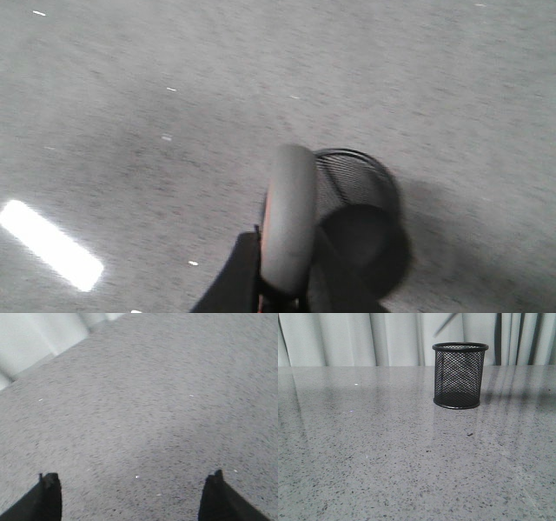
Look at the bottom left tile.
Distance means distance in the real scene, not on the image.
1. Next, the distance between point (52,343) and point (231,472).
Looks like 32cm.
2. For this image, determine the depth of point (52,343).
Maybe 50cm.
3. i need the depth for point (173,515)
It's roughly 39cm from the lens.
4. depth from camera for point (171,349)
About 49cm from the camera.
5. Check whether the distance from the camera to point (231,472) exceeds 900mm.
no
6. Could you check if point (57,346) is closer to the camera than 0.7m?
yes
